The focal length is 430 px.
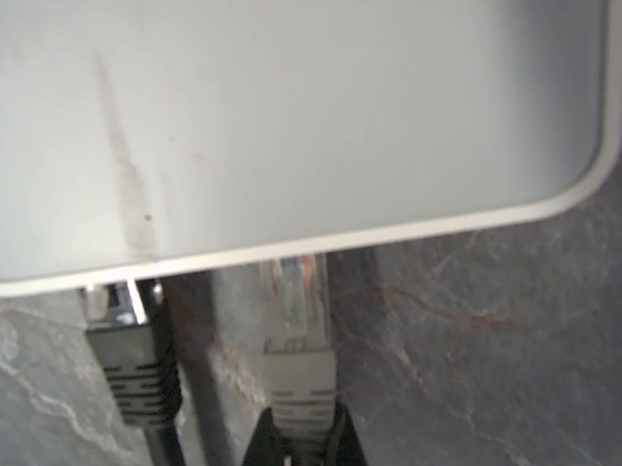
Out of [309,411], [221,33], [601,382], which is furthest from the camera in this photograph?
[601,382]

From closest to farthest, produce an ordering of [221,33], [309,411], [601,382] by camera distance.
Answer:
1. [221,33]
2. [309,411]
3. [601,382]

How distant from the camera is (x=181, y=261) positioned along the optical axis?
68 millimetres

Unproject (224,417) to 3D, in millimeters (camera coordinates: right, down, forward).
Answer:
(-20, 40, 105)

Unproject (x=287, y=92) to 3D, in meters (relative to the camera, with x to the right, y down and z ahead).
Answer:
(-0.003, -0.019, 0.059)

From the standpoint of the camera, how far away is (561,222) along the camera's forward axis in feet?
0.286

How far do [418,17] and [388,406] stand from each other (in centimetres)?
8.0

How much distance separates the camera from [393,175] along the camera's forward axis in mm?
62

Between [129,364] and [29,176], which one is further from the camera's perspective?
[129,364]

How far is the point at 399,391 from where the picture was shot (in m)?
0.103

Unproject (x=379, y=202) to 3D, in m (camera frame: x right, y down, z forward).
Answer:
(0.010, -0.004, 0.063)

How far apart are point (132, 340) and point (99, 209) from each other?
29 mm

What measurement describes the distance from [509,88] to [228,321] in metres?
0.069

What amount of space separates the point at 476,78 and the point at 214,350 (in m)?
0.075

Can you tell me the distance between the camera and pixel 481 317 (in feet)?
0.313

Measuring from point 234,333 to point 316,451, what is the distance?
0.028 m

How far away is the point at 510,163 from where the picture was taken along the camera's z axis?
61mm

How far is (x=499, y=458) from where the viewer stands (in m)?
0.110

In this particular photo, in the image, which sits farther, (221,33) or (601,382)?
(601,382)

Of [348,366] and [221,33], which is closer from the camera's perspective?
[221,33]

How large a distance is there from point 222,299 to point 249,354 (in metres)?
0.014

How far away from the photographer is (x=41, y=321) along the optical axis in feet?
0.316

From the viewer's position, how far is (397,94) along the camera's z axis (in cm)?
5.9
